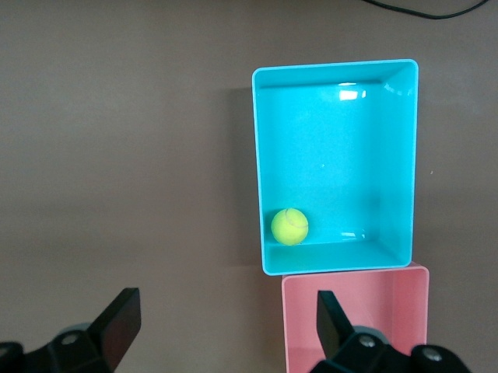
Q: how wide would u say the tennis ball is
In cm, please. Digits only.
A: 6.4
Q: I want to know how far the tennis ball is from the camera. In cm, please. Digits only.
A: 52.2
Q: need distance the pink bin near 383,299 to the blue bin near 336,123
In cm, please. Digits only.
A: 36.2
